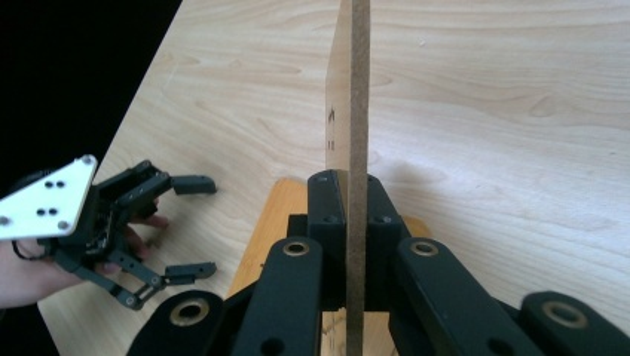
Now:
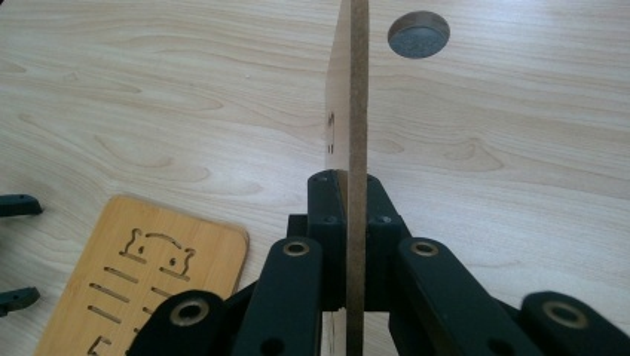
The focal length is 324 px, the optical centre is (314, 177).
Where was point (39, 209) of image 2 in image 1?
[214, 189]
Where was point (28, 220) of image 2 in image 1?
[206, 198]
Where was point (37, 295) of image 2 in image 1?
[215, 268]
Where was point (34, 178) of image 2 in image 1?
[209, 159]
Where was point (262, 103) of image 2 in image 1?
[442, 74]
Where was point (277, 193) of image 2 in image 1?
[467, 184]
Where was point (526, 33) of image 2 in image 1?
out of view
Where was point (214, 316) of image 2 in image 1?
on the gripper
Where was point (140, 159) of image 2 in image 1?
[302, 141]
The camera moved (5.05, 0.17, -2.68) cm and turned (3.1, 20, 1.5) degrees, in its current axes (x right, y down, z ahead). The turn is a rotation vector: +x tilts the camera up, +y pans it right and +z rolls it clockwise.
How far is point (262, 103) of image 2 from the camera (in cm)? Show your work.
Same point in image 1: (442, 74)
Lens distortion: small
Corrected for the turn = (442, 74) rotated by (-3.1, -20, -1.5) degrees = (320, 98)
Shift in x = 320 − 262 = 58 px
Pixels from centre = 320 − 314 = 6 px
Depth = (focal length × move right − pixels from centre × move ahead) / shift = (324 × 5.05 − 6 × (-2.68)) / 58 = (1636.2 − (-16.08)) / 58 = 1652.28 / 58 = 28.5 cm
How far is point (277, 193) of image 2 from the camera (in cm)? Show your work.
Same point in image 1: (467, 184)
Lens distortion: small
Corrected for the turn = (467, 184) rotated by (-3.1, -20, -1.5) degrees = (344, 198)
Shift in x = 344 − 277 = 67 px
Pixels from centre = 344 − 314 = 30 px
Depth = (focal length × move right − pixels from centre × move ahead) / shift = (324 × 5.05 − 30 × (-2.68)) / 67 = (1636.2 − (-80.4)) / 67 = 1716.6 / 67 = 25.6 cm
